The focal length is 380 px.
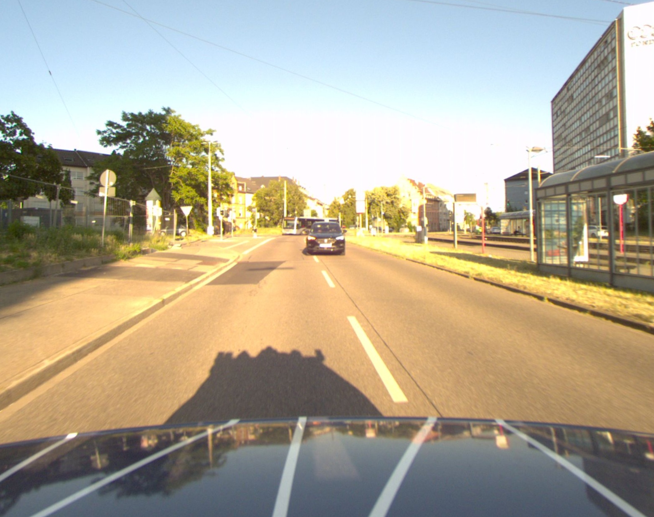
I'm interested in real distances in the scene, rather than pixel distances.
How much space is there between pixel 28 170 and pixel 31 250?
22.2 meters

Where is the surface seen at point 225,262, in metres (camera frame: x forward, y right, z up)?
(15.54, -4.26, -0.13)

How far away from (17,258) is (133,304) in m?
4.76

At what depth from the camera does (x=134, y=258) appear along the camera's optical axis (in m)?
14.0

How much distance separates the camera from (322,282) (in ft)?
34.4

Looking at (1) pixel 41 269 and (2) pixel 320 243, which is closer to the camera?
(1) pixel 41 269

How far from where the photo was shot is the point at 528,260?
15.8 m

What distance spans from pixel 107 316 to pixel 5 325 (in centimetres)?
139

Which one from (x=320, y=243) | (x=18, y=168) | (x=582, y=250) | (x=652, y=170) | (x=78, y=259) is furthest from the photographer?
(x=18, y=168)

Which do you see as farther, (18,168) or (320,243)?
(18,168)

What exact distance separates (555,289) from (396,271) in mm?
4610

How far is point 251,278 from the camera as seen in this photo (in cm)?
1167

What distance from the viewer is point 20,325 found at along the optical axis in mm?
5669

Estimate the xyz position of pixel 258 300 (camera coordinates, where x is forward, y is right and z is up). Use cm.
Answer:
(845, -156, -90)

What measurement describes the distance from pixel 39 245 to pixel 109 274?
2467 millimetres

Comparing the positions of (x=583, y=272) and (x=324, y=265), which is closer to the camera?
(x=583, y=272)

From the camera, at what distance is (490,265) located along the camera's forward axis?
1438 centimetres

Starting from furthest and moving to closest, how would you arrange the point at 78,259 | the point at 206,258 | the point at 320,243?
the point at 320,243, the point at 206,258, the point at 78,259

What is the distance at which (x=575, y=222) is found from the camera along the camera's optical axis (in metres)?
11.8

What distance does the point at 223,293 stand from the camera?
9.31 meters

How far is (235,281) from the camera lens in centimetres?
1126

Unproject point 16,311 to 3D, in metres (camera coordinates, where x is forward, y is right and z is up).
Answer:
(6.49, -5.49, -0.91)

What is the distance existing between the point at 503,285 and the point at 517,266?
4957 mm
